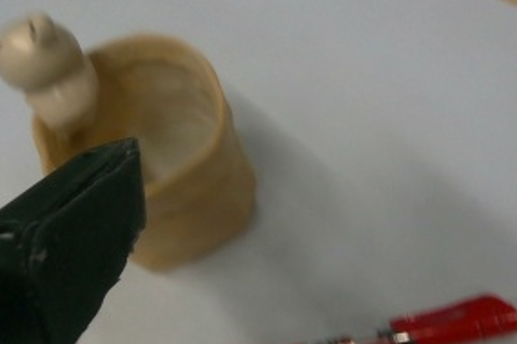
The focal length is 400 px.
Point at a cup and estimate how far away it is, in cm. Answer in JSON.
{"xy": [184, 187], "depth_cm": 12.7}
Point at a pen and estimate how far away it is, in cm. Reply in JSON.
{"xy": [445, 323], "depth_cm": 15.8}
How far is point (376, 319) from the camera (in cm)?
16.8
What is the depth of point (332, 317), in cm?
16.9
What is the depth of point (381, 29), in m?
0.272
